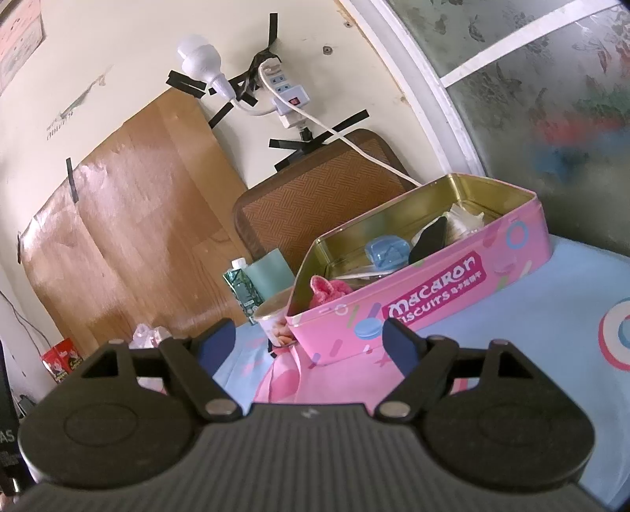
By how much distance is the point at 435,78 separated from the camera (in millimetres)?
492

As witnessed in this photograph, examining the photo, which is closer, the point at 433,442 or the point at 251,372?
the point at 433,442

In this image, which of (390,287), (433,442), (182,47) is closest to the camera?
(433,442)

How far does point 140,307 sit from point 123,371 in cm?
71.6

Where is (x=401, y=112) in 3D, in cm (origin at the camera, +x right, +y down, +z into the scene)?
(21.0, -32.5, 59.2)

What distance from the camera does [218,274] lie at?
651mm

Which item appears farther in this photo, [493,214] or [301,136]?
[301,136]

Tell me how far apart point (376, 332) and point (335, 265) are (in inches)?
11.88

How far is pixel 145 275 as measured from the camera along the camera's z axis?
640 millimetres

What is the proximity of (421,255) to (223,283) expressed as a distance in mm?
463

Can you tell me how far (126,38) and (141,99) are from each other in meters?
0.230

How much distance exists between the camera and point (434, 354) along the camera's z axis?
0.263 ft

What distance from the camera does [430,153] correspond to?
61.2cm

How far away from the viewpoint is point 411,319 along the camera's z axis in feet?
0.909

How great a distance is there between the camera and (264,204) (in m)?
0.599

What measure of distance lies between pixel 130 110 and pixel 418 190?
27.17 inches

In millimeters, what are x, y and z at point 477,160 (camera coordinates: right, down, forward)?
(362, -204, 534)

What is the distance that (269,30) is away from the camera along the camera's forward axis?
53.4 cm

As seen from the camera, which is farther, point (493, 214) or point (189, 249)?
point (189, 249)

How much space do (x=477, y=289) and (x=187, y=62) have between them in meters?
0.599

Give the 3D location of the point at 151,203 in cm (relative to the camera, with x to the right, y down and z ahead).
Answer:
(-36.0, -11.7, 59.4)

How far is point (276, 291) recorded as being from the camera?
0.567m

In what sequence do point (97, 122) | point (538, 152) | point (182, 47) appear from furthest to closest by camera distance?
1. point (97, 122)
2. point (182, 47)
3. point (538, 152)
